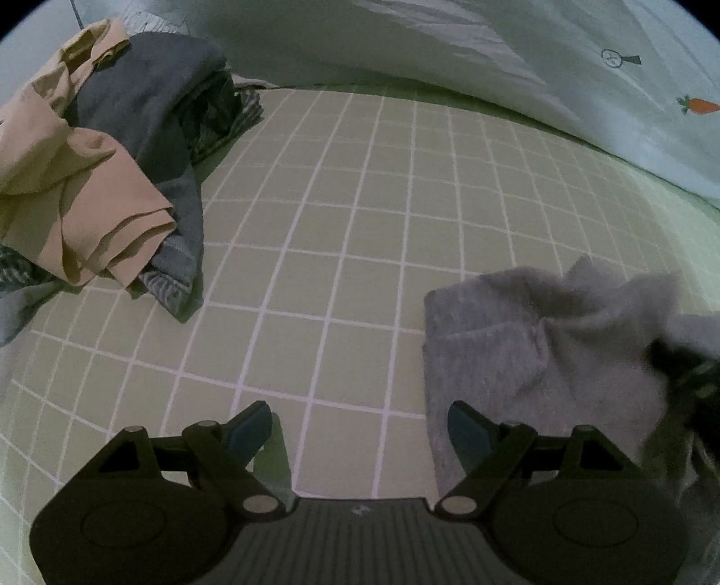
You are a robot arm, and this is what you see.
- sensor-to-spot at pixel (x=150, y=398) distance: 157 mm
- the grey garment seen at (x=531, y=351) camera range: 171 mm
- distance from camera to the spot at pixel (x=539, y=325): 179 mm
- which farther the spot at pixel (x=400, y=398) vs the spot at pixel (x=570, y=93): the spot at pixel (x=570, y=93)
- the spot at pixel (x=461, y=445)/the spot at pixel (x=632, y=245) closer to camera: the spot at pixel (x=461, y=445)
- the spot at pixel (x=114, y=113) range from camera: 173 mm
- the grey garment seen at (x=531, y=351) to the spot at pixel (x=539, y=325) straight line: 19 mm
